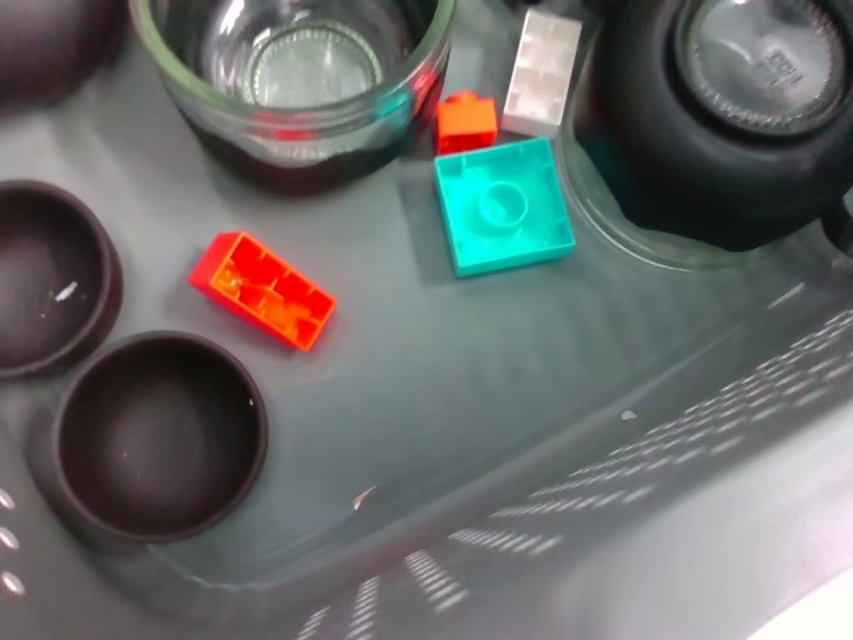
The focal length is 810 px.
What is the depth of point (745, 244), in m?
0.204
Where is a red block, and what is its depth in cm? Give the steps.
Position in the image: (237, 272)
Endpoints: (206, 250), (321, 327)
Size in the image = √((321 − 206)² + (327 − 250)²) = 138 px
Actual size ≈ 3.5 cm
Distance from the camera = focal length × actual size ÷ size in the image = 810 × 3.5 ÷ 138 = 20.5 cm
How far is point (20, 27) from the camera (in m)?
0.205
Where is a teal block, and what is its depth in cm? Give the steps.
Position in the image: (504, 212)
Endpoints: (492, 147), (516, 266)
Size in the image = √((516 − 492)² + (266 − 147)²) = 121 px
Actual size ≈ 3.2 cm
Distance from the camera = focal length × actual size ÷ size in the image = 810 × 3.2 ÷ 121 = 21.4 cm
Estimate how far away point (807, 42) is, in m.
0.186
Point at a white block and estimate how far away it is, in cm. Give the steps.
Position in the image: (537, 94)
Endpoints: (513, 68), (570, 82)
Size in the image = √((570 − 513)² + (82 − 68)²) = 59 px
Actual size ≈ 1.6 cm
Distance from the camera = focal length × actual size ÷ size in the image = 810 × 1.6 ÷ 59 = 22.0 cm
